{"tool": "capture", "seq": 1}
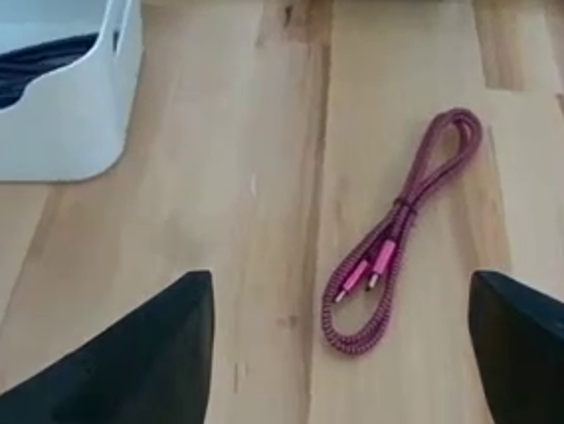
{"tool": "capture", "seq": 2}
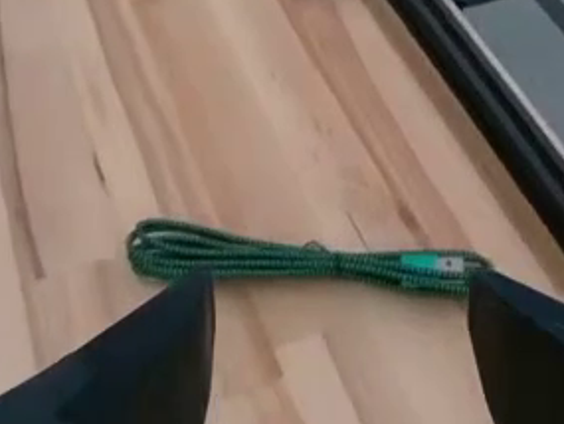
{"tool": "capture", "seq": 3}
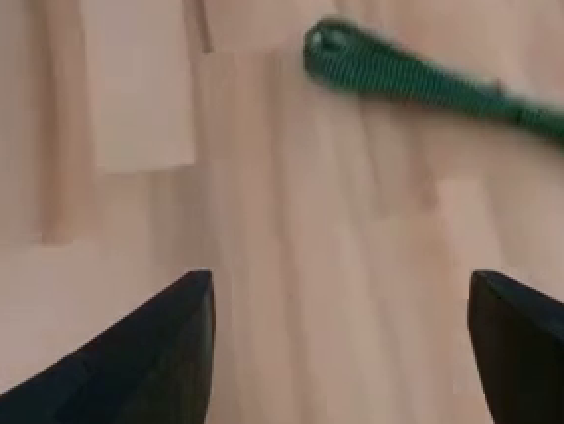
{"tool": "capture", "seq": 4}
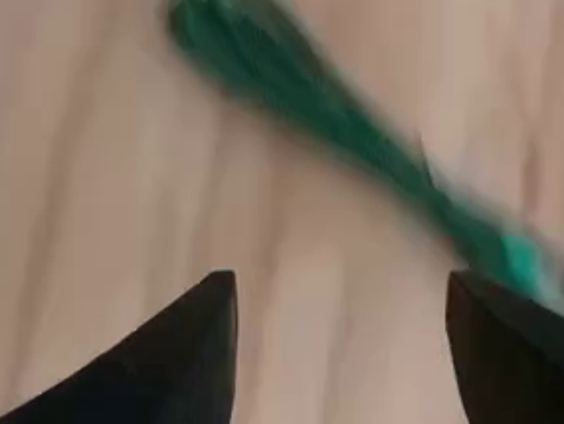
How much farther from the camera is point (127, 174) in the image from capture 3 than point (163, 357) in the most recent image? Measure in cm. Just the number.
18.5
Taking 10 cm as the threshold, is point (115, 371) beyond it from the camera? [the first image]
no
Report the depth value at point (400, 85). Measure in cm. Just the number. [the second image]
37.1
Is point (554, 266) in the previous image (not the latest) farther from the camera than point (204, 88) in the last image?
yes
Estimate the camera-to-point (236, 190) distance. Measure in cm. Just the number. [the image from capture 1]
33.1
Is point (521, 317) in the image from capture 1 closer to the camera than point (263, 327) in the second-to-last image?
yes
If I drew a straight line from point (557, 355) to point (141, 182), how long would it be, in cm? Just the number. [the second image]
27.0
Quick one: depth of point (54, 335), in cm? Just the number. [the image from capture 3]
23.7
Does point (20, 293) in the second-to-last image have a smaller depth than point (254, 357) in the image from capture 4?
no
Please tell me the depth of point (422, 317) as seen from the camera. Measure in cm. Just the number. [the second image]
30.0
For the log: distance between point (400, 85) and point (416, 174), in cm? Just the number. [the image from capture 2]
6.2
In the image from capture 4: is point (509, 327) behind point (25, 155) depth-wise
no
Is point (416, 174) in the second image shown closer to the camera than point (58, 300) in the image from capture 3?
no
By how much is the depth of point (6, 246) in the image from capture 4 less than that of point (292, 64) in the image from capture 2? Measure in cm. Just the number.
21.1
